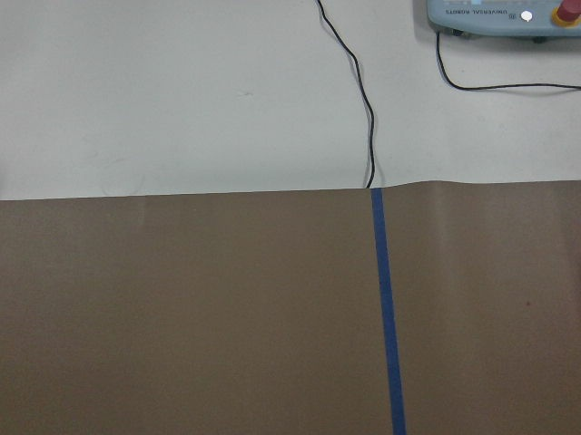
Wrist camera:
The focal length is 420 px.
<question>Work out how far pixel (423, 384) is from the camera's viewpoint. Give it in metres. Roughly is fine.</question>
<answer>0.35</answer>
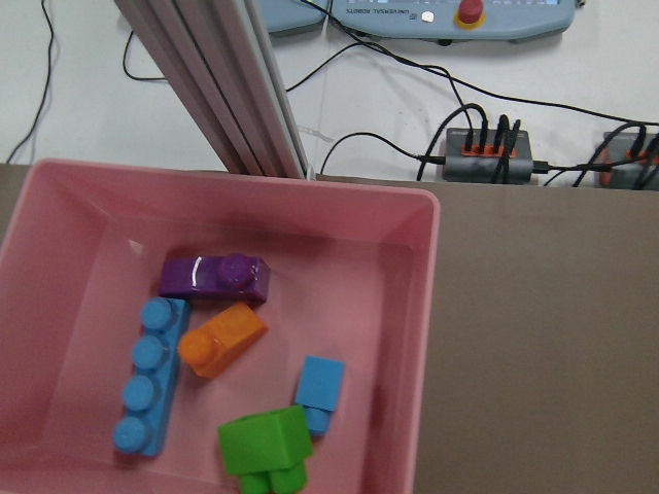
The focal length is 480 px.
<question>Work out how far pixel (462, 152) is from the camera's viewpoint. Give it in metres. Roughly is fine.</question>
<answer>0.54</answer>
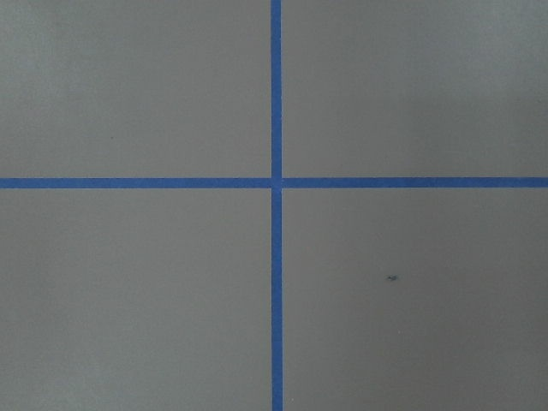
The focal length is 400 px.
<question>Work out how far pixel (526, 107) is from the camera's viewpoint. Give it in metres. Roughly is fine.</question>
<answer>0.39</answer>
